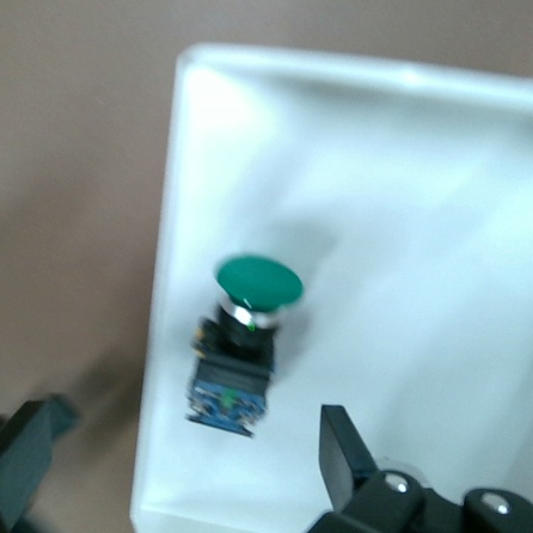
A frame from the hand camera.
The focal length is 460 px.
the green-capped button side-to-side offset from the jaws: right by 3.1 centimeters
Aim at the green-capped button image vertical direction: up
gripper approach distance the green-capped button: 5.5 centimeters
